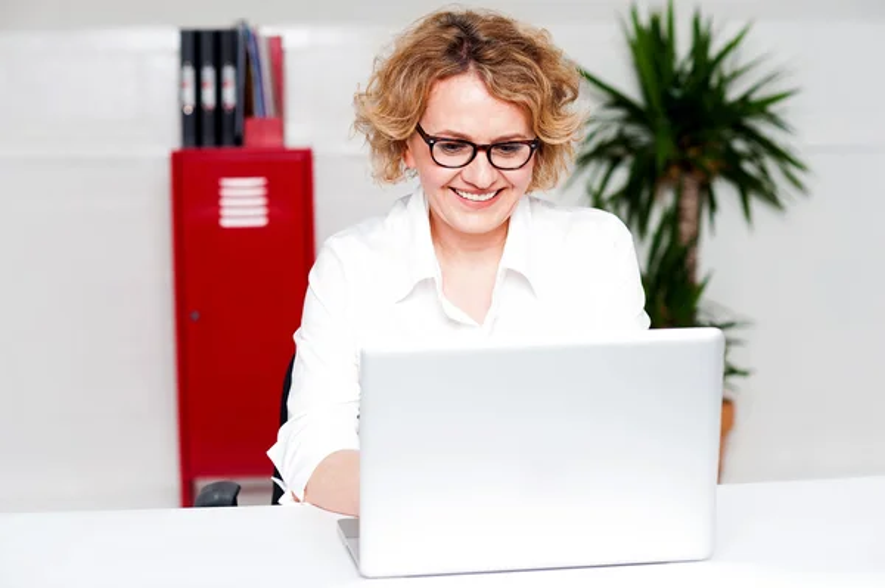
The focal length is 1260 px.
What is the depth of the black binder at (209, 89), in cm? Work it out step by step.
Opposite edges: (208, 30), (208, 147)
Real size: about 35.9 cm
Size in pixels = 147 - 30 = 117 px
Depth = focal length * real size / size in pixels = 1260 * 35.9 / 117 = 386.6 cm
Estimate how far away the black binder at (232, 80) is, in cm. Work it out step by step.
Opposite edges: (232, 28), (232, 145)
Real size: about 36.0 cm
Size in pixels = 145 - 28 = 117 px
Depth = focal length * real size / size in pixels = 1260 * 36.0 / 117 = 387.7 cm
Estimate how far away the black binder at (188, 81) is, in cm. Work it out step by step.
Opposite edges: (188, 30), (188, 147)
Real size: about 36.4 cm
Size in pixels = 147 - 30 = 117 px
Depth = focal length * real size / size in pixels = 1260 * 36.4 / 117 = 392.0 cm
